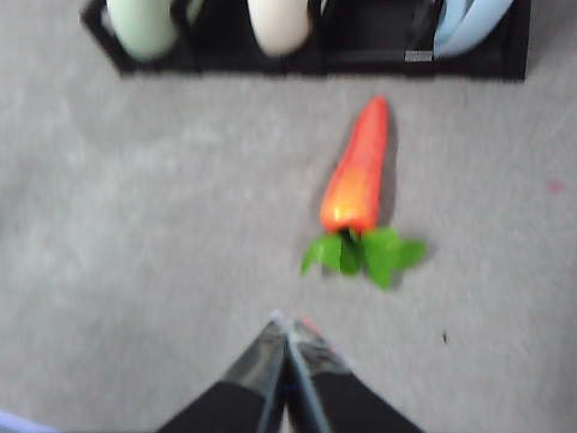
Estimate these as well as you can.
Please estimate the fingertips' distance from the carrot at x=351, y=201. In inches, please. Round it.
10 in

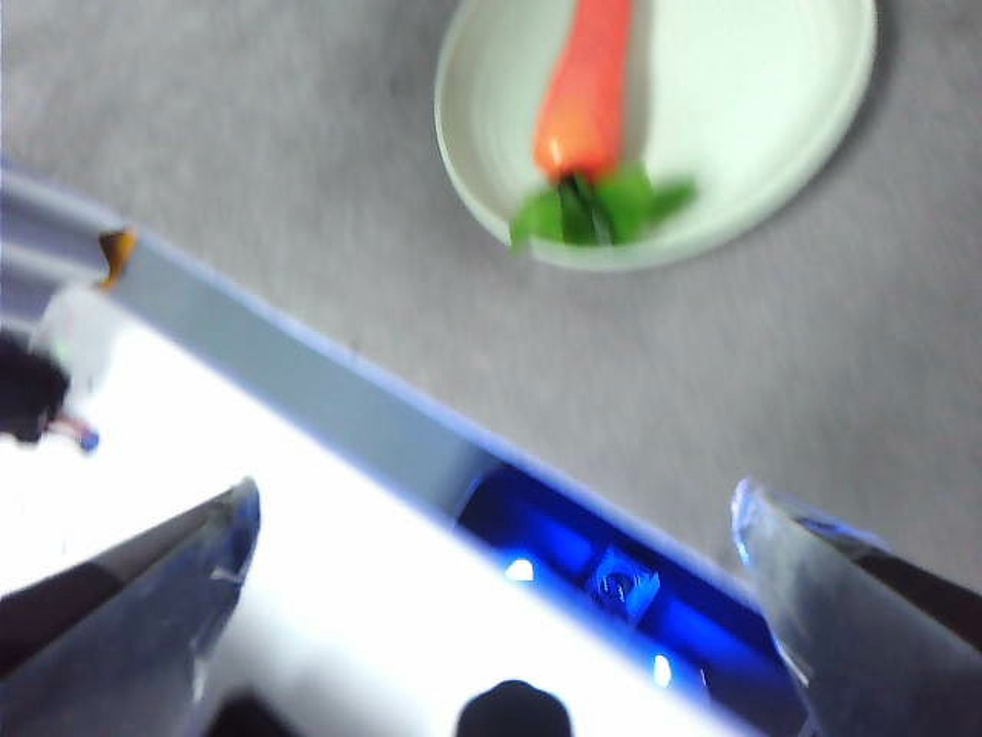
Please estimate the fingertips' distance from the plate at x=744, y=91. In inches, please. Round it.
10 in

